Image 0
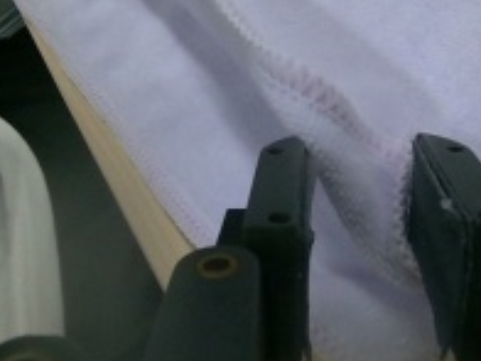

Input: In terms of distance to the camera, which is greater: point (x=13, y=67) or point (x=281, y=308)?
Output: Point (x=13, y=67).
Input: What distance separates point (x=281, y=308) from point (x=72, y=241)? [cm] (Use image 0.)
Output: 20.8 centimetres.
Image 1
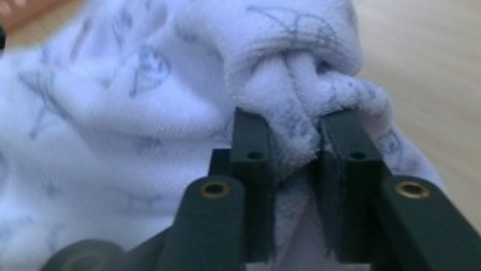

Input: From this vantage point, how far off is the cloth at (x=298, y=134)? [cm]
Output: 9.3 centimetres.
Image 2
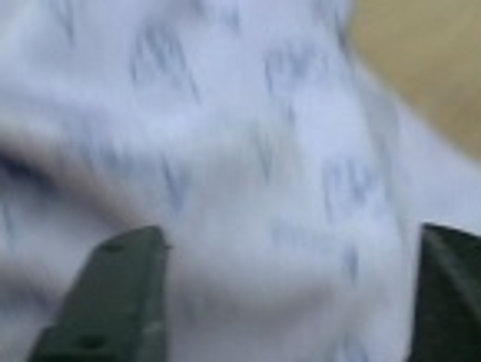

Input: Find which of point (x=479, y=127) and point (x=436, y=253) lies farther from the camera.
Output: Point (x=479, y=127).
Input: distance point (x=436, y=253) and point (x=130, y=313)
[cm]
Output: 4.3 centimetres.
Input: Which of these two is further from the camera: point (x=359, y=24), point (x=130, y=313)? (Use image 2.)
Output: Point (x=359, y=24).
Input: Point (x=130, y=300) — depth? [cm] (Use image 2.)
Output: 7.9 centimetres.
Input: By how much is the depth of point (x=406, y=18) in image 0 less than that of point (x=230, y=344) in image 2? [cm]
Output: 2.5 centimetres.
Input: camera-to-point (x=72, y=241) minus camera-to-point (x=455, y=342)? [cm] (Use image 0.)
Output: 19.3 centimetres.
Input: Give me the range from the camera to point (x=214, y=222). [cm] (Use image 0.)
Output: 15.3 centimetres.
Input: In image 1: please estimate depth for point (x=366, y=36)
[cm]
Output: 24.5 centimetres.
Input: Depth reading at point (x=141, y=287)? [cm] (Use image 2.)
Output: 8.2 centimetres.
